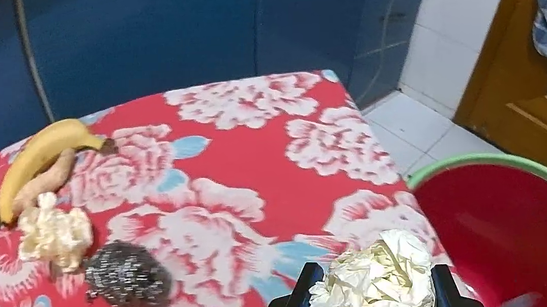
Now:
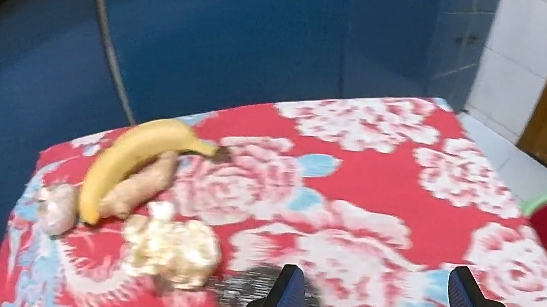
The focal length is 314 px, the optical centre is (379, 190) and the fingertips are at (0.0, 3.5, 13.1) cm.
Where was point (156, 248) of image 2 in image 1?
[43, 235]
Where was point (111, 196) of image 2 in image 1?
[20, 195]
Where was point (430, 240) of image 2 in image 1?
[286, 212]
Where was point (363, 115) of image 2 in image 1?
[243, 94]
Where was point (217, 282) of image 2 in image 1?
[88, 262]
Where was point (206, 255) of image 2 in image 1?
[78, 238]
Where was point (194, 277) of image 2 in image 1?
[71, 259]
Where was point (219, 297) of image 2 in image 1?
[85, 275]
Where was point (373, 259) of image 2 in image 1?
[225, 233]
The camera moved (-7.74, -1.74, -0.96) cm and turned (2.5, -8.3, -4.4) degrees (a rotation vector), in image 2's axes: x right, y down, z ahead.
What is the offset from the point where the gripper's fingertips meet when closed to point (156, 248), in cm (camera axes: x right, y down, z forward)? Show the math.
In image 1: (43, 235)
Lens distortion: too large to triangulate
Estimated depth ≈ 15.5 cm
Right of the camera ≈ -13.7 cm
Down from the camera ≈ 3.6 cm
From the fingertips = (right, down, depth) − fingertips = (-13.7, 3.6, 15.5) − (0.0, 3.5, 13.1) = (-13.7, 0.1, 2.4) cm
Would the fingertips close on that exact spot? no
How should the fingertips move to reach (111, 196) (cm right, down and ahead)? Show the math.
In image 1: (20, 195)
Lens distortion: too large to triangulate
Estimated depth ≈ 19.2 cm
Right of the camera ≈ -22.4 cm
Down from the camera ≈ 0.5 cm
From the fingertips = (right, down, depth) − fingertips = (-22.4, 0.5, 19.2) − (0.0, 3.5, 13.1) = (-22.4, -3.0, 6.1) cm
Would the fingertips close on that exact spot? no
